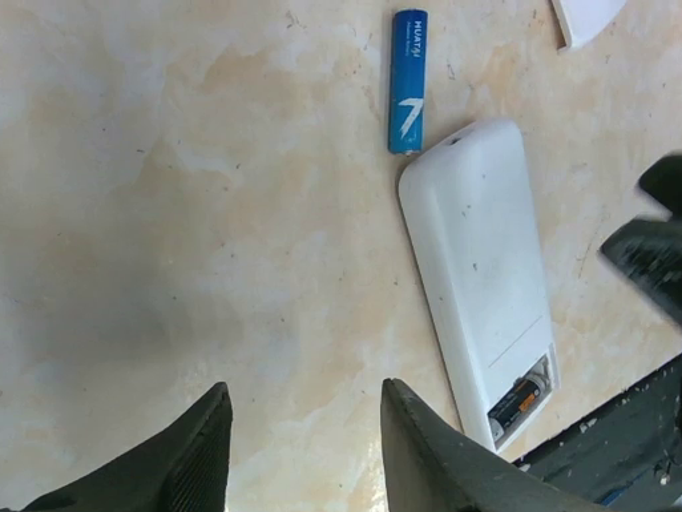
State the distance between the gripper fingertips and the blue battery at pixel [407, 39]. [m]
approx. 0.113 m
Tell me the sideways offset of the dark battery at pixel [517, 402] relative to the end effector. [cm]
9.0 cm right
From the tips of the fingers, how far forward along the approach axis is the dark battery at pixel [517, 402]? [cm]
approx. 5.2 cm
